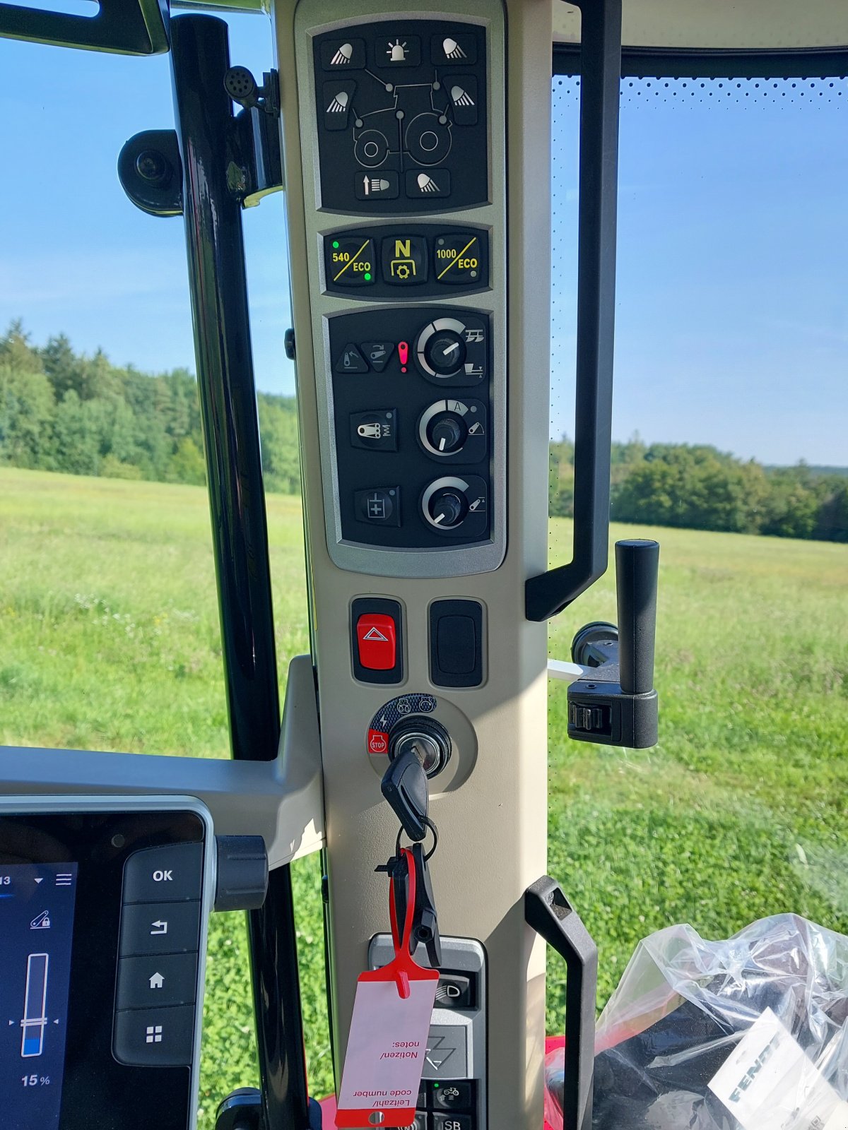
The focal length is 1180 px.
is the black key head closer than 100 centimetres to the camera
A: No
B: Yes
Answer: B
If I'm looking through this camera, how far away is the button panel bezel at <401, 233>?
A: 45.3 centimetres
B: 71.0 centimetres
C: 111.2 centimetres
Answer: B
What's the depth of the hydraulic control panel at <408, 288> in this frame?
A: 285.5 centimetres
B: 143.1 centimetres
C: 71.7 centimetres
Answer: C
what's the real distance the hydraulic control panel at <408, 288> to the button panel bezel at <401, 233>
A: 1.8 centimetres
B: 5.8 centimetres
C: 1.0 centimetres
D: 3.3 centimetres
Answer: D
